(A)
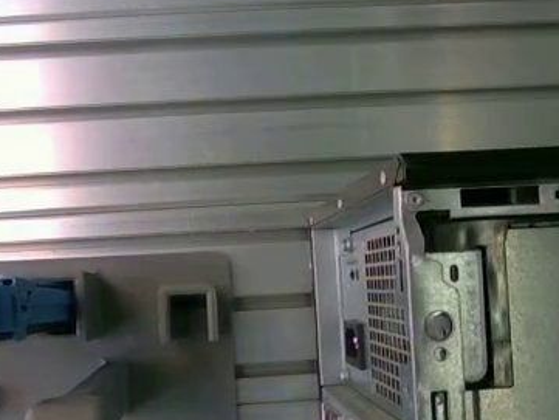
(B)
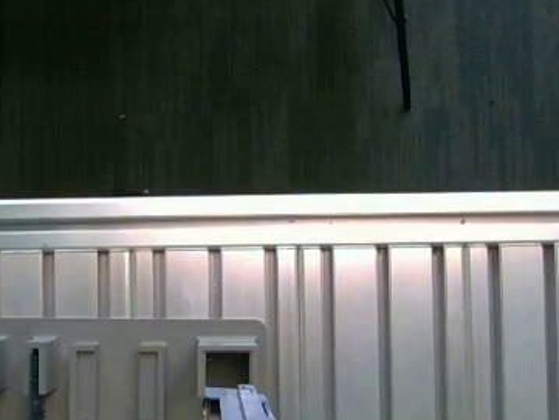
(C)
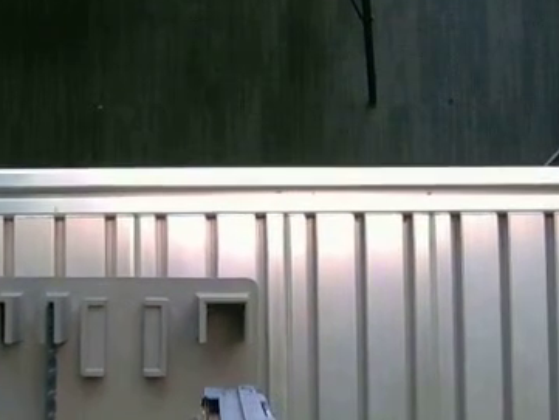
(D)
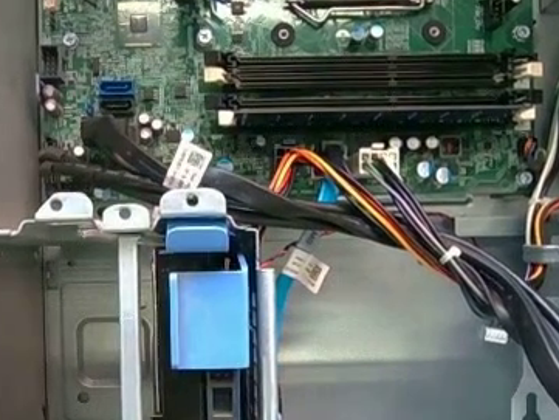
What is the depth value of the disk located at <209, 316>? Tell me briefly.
Close to 16.0 centimeters.

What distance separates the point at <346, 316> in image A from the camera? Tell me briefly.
34.4 centimeters or so.

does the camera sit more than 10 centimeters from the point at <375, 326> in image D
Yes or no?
yes

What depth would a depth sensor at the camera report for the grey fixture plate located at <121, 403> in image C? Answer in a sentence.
I'd say 44.7 centimeters.

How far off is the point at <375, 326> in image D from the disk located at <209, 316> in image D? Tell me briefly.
Around 18.2 centimeters, point to point.

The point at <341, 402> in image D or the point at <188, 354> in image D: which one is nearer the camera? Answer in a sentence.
The point at <188, 354> in image D is closest.

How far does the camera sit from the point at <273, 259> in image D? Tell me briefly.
Around 26.8 centimeters.

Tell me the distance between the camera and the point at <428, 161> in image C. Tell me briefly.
139.2 centimeters from the camera.

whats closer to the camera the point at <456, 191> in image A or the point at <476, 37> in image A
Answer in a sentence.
It's the point at <456, 191> in image A.

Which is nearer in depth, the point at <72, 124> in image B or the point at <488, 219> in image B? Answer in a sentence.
I'd say the point at <488, 219> in image B.

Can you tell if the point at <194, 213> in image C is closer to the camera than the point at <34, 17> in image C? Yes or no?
yes

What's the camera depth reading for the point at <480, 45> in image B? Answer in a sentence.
The camera is 135.4 centimeters from the point at <480, 45> in image B.

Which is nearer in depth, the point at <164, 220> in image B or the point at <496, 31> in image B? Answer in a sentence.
It looks like the point at <164, 220> in image B is nearer.

